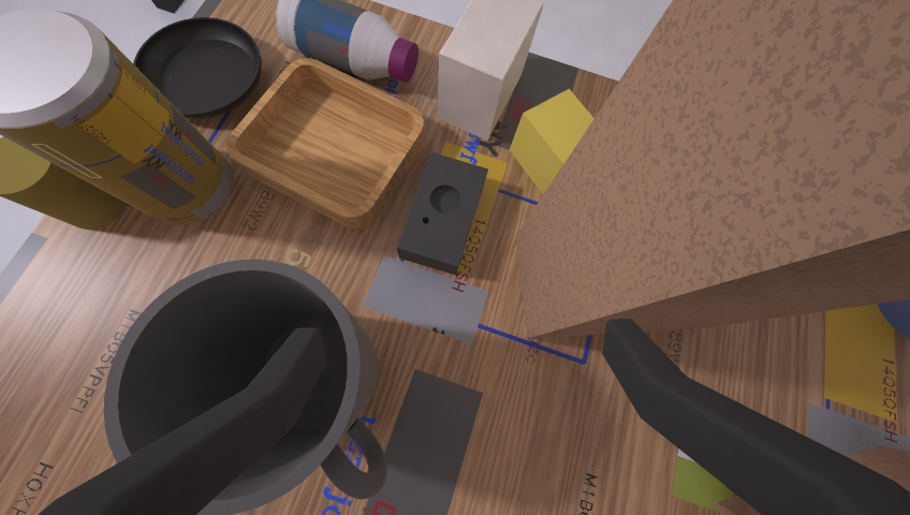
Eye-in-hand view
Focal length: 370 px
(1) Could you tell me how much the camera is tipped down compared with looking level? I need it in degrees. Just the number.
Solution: 73
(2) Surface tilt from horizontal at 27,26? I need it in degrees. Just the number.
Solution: 0
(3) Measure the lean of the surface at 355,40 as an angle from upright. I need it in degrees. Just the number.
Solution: 51
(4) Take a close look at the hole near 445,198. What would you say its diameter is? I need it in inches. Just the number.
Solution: 0.9
